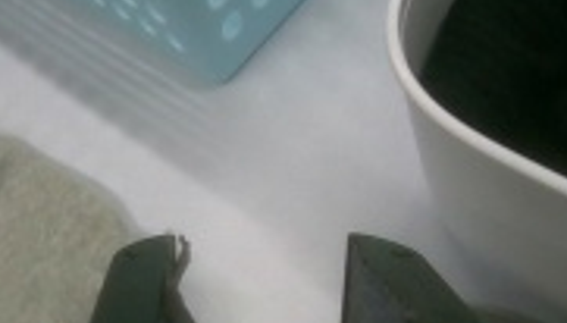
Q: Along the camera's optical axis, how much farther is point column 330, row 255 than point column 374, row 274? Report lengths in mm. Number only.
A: 113
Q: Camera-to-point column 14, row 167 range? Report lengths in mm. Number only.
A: 254
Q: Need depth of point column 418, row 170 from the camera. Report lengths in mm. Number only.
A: 213
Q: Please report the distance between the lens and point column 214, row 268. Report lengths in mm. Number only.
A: 212
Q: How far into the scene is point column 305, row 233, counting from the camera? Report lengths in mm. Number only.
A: 211
